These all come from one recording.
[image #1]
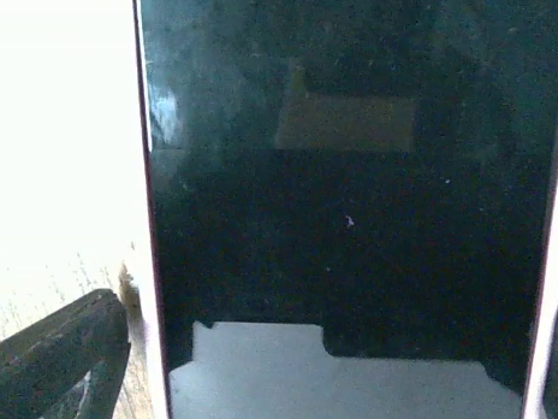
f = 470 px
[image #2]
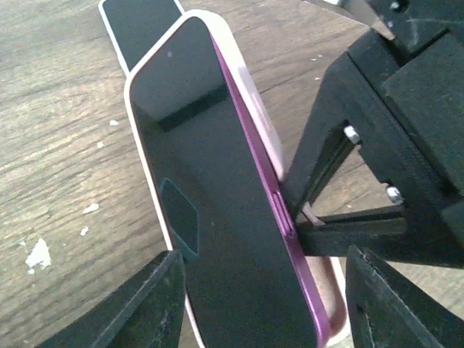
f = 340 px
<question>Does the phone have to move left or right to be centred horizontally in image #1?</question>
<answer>left</answer>
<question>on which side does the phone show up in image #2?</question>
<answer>left</answer>
